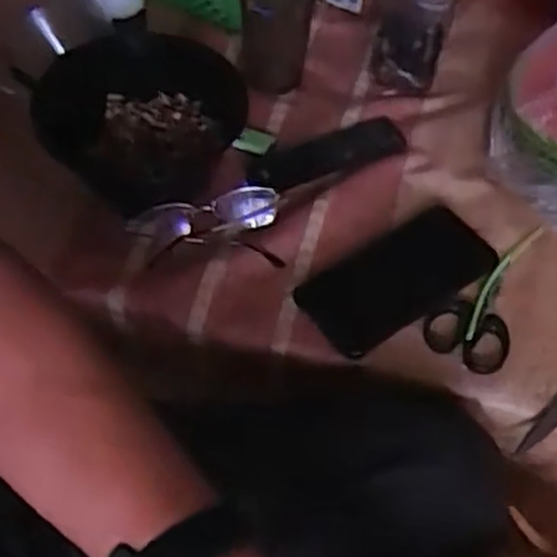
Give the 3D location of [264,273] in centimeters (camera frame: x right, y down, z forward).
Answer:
(-1.1, -0.4, 63.0)

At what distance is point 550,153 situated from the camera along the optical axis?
1.973 feet

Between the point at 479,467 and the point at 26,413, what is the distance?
0.935 feet

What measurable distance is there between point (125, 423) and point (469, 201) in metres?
0.410

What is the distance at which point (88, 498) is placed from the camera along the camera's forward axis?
370 millimetres

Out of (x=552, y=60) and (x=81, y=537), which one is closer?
(x=81, y=537)

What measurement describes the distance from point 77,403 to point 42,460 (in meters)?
0.033

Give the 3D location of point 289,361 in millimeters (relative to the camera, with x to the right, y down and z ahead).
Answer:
(8, 63, 601)

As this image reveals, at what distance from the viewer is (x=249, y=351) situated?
60.7 cm

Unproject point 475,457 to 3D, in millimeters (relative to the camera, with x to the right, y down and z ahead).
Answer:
(126, 114, 509)

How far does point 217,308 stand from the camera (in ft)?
2.024

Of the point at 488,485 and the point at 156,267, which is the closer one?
the point at 488,485

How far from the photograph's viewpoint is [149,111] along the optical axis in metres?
0.704

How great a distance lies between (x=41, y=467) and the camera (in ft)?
1.241

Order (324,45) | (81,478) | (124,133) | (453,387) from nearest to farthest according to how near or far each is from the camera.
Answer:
(81,478)
(453,387)
(124,133)
(324,45)

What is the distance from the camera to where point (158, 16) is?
82.3 centimetres

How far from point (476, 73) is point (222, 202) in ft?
1.023

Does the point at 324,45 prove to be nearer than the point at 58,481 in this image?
No

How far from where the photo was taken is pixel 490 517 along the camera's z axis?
0.503 meters

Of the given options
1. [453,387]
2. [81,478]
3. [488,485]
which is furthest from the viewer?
[453,387]

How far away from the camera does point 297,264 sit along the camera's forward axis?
0.640 meters

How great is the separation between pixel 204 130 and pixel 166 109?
4.6cm

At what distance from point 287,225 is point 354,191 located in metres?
0.073
